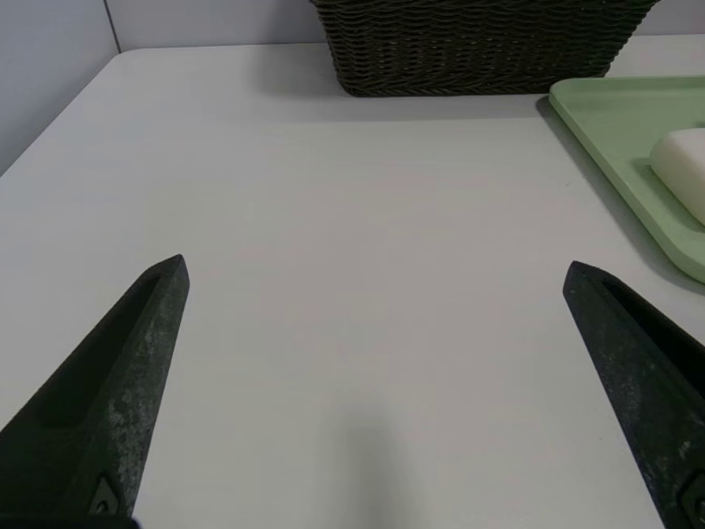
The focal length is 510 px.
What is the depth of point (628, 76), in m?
0.434
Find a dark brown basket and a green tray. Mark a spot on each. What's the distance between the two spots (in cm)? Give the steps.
Dark brown basket: at (411, 46), depth ≈ 40.6 cm
Green tray: at (618, 113), depth ≈ 40.5 cm
Gap across the image ≈ 17.4 cm
Depth gap = 40.6 - 40.5 = 0.1 cm
Distance = √(gap across the image² + depth gap²) = √(17.4² + 0.1²) = 17.4 cm
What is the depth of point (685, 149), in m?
0.308
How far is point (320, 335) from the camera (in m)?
0.242
